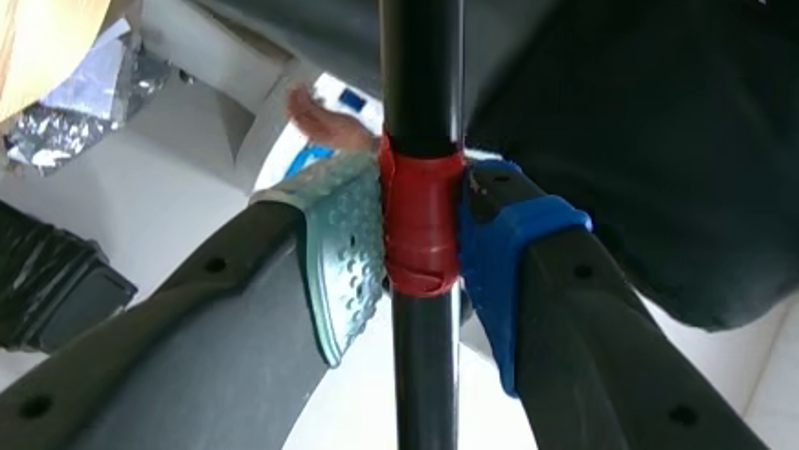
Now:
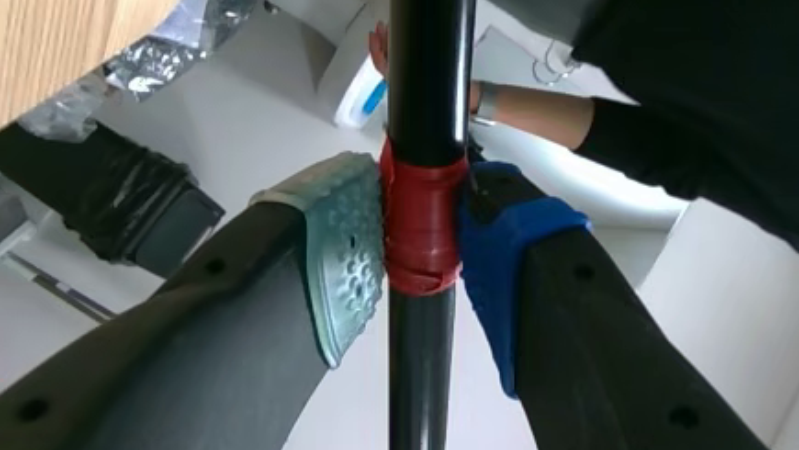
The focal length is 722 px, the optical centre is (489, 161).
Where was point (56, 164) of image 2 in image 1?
out of view
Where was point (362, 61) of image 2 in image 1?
[281, 130]
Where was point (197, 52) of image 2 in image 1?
[108, 123]
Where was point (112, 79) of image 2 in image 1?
[14, 153]
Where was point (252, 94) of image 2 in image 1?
[167, 166]
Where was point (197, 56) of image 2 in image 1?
[108, 127]
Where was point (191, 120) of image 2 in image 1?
[101, 194]
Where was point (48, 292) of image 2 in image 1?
out of view
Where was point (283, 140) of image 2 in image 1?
[200, 212]
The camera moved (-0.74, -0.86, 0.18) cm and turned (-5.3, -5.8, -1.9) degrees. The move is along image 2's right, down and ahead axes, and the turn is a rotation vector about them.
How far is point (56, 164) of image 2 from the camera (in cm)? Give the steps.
In image 1: out of view, so can't triangulate
Estimated depth ~ 180.6 cm
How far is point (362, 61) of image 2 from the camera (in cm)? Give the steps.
In image 1: (281, 130)
Lens distortion: small
Without the rotation = (281, 130) rotated by (5.3, 5.8, 1.9) degrees = (359, 59)
Parallax in x = 359 - 362 = -3 px, too small to triangulate
Estimated depth ~ 193.1 cm
